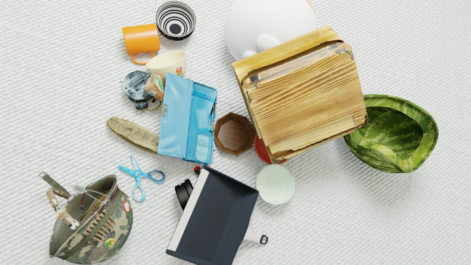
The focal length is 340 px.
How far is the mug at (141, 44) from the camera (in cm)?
100.0
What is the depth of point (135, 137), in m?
0.92
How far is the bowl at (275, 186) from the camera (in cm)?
98.4
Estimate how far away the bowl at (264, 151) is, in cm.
102.5
